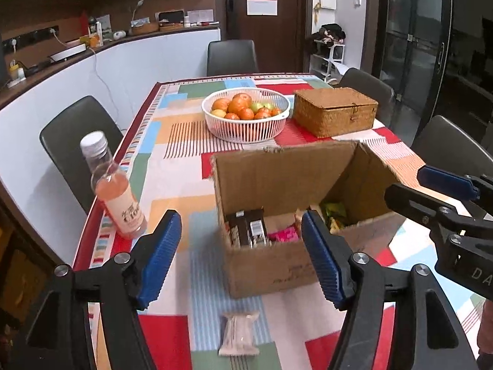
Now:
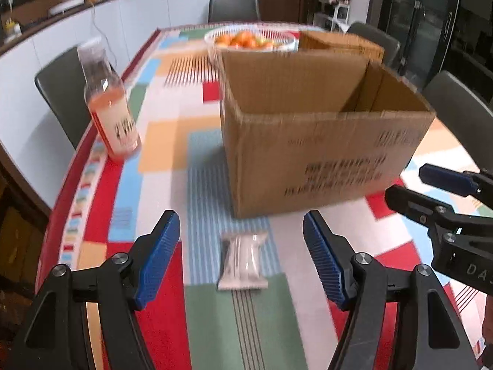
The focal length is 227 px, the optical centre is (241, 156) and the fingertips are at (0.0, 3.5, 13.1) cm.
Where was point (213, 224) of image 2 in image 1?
[213, 301]
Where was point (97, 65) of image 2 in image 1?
[101, 159]
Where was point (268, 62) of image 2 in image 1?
[259, 159]
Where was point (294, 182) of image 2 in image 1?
[280, 276]
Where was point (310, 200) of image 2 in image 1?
[296, 282]
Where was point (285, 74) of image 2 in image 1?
[275, 168]
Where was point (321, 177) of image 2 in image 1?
[304, 271]
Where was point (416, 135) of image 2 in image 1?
[394, 225]
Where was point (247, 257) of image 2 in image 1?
[242, 331]
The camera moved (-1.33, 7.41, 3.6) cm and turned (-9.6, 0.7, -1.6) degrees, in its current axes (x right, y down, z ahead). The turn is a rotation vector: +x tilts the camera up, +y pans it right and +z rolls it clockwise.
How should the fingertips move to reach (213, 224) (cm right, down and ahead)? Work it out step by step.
In image 1: (213, 301)
Lens distortion: too large to triangulate
Depth ≈ 26.4 cm
Right of the camera ≈ -3.4 cm
Down from the camera ≈ 8.2 cm
From the fingertips = (right, down, depth) - fingertips = (-3.4, 8.2, 26.4) - (0.0, 3.5, 13.1) = (-3.4, 4.7, 13.3) cm
Between the fingers? no
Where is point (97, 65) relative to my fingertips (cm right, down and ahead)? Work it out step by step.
In image 1: (101, 159)
Lens distortion: too large to triangulate
Depth ≈ 23.8 cm
Right of the camera ≈ -18.9 cm
Down from the camera ≈ -11.9 cm
From the fingertips = (right, down, depth) - fingertips = (-18.9, -11.9, 23.8) - (0.0, 3.5, 13.1) = (-18.9, -15.4, 10.7) cm
Between the fingers? no
